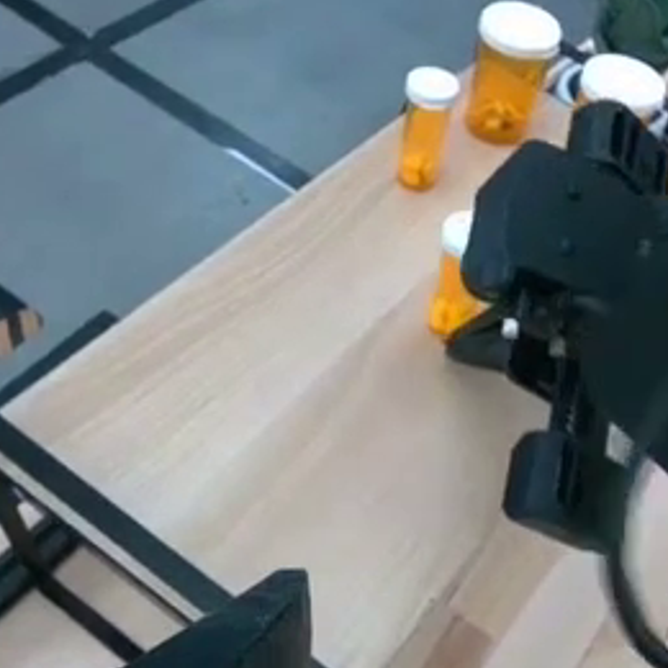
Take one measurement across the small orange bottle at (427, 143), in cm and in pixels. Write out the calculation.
Actual size ≈ 6.5 cm
Opposite edges: (423, 190), (434, 67)
Apparent size = √((434 − 423)² + (190 − 67)²) = 123 px
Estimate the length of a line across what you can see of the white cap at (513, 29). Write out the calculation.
Actual size ≈ 4.7 cm
Opposite edges: (479, 29), (561, 29)
Apparent size = 561 − 479 = 82 px
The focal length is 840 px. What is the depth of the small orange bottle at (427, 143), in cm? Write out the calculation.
Depth = focal length × actual size ÷ apparent size = 840 × 6.5 ÷ 123 = 44.4 cm
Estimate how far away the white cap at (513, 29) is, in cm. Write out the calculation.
Depth = focal length × actual size ÷ apparent size = 840 × 4.7 ÷ 82 = 48.1 cm
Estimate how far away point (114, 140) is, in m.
1.864
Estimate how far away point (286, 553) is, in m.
0.335
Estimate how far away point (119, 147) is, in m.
1.851
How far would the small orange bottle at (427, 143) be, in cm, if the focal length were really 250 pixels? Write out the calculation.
Depth = focal length × actual size ÷ apparent size = 250 × 6.5 ÷ 123 = 13.2 cm
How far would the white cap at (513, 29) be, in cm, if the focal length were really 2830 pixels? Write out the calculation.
Depth = focal length × actual size ÷ apparent size = 2830 × 4.7 ÷ 82 = 162.2 cm
